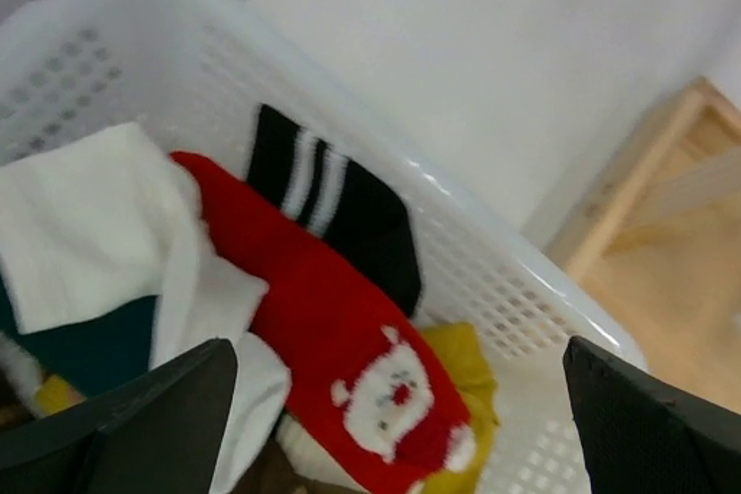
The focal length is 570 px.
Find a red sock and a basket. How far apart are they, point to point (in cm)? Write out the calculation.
Red sock: at (374, 396), depth ≈ 26.5 cm
Basket: at (140, 39), depth ≈ 27.9 cm
Offset in the image plane ≈ 21.0 cm
Depth offset = 27.9 - 26.5 = 1.4 cm
Distance = √(offset in the image plane² + depth offset²) = √(21.0² + 1.4²) = 21.0 cm
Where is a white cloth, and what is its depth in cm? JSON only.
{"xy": [91, 227], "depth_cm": 26.0}
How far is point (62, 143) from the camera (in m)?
0.286
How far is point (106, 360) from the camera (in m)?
0.263
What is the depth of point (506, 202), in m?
0.400
